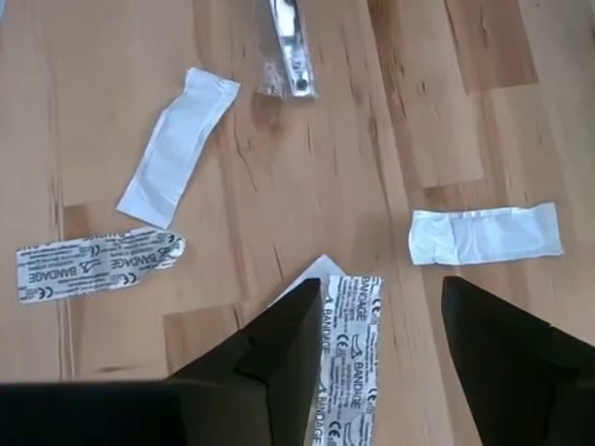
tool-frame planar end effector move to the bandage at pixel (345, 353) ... 1.3cm left; 7.4cm down.
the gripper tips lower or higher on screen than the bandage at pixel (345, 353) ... Higher.
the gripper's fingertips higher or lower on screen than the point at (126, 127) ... Lower.
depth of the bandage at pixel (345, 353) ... 19.7cm.
